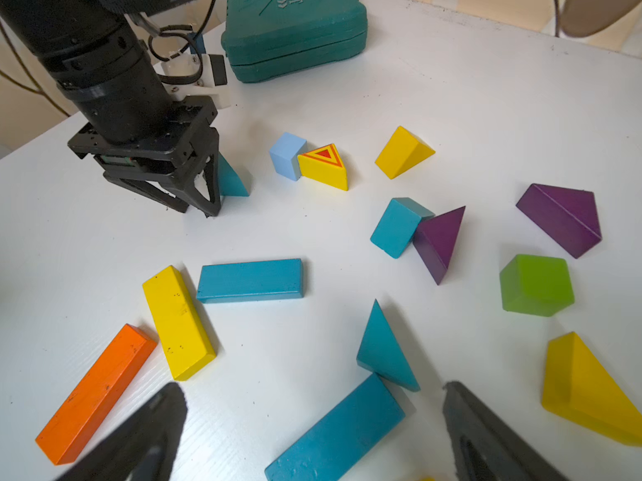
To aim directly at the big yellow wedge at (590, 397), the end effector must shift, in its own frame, down.
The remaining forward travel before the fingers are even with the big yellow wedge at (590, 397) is 4 centimetres.
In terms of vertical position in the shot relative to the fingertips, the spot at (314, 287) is further up.
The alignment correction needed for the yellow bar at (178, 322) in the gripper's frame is 11 centimetres left and 7 centimetres down.
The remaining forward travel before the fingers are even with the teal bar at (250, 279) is 14 centimetres.
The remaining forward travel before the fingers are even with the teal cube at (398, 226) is 15 centimetres.
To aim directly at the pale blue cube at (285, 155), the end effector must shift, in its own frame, up.
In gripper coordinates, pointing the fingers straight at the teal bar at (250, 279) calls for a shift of 5 centimetres left and 5 centimetres down.
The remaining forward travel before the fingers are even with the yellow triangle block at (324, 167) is 21 centimetres.
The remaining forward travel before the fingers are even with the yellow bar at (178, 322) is 11 centimetres.
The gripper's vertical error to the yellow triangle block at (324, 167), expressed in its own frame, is 3 centimetres up.
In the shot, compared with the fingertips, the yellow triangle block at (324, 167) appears higher.
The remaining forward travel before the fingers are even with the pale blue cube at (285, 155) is 23 centimetres.
